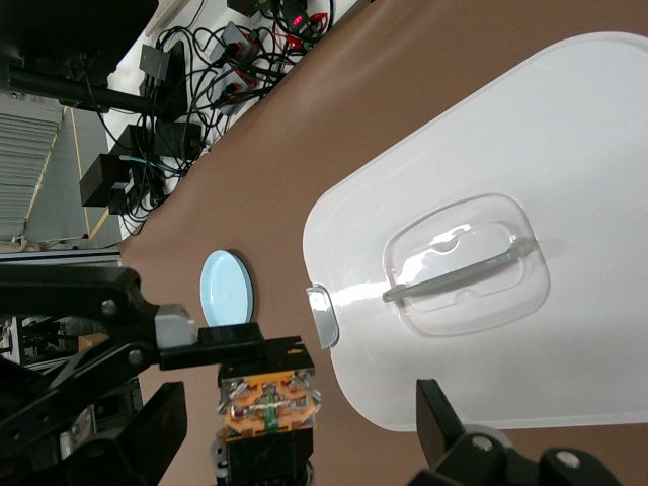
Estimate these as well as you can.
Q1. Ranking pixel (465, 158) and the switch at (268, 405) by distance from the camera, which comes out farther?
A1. Pixel (465, 158).

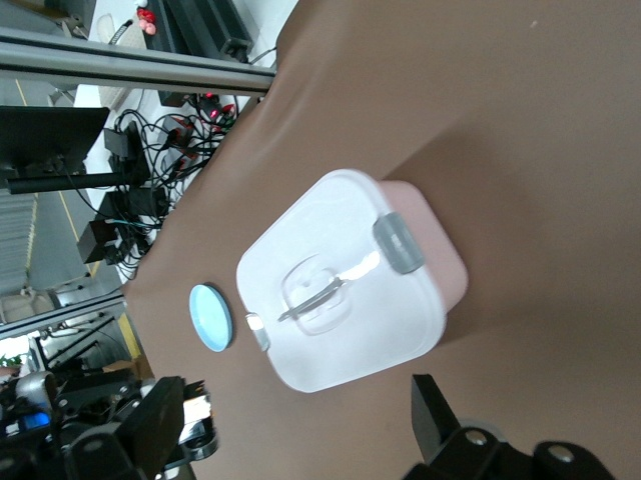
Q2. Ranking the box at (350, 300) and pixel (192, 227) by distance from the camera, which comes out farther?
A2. Pixel (192, 227).

